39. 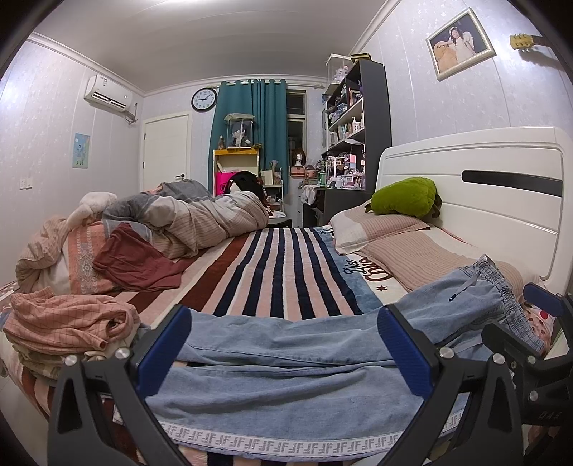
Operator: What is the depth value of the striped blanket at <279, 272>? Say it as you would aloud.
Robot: seventy-six centimetres
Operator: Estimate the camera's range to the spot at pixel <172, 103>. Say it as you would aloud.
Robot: two hundred sixty-nine centimetres
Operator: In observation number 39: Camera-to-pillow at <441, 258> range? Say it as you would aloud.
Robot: sixty-one centimetres
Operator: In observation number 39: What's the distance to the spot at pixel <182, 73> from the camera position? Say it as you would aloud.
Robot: two hundred twenty-nine centimetres
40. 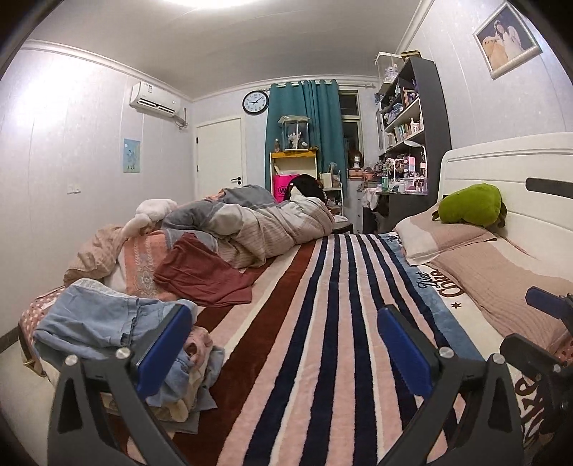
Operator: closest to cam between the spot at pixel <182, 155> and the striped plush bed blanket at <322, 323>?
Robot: the striped plush bed blanket at <322, 323>
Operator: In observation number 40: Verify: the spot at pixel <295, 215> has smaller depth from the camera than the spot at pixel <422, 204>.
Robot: yes
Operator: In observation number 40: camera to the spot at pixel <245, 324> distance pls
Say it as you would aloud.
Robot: fifty-one centimetres
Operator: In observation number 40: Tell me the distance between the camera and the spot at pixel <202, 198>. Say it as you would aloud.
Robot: three hundred forty-seven centimetres
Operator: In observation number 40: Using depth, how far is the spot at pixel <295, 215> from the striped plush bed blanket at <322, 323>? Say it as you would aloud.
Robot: seventy-three centimetres
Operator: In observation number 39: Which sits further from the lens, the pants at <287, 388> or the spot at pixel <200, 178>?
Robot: the spot at pixel <200, 178>
